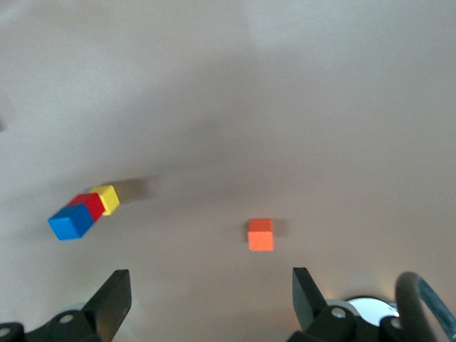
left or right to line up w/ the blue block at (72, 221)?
left
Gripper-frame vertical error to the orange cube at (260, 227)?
down 0.110 m
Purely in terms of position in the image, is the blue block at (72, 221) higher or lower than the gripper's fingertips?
higher
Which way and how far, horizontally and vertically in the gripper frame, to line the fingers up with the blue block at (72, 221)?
left 0.275 m / down 0.069 m
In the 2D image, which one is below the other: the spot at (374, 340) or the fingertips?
the spot at (374, 340)
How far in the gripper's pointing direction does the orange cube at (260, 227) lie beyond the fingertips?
0.422 m
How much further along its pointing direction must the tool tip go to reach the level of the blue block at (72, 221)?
0.336 m
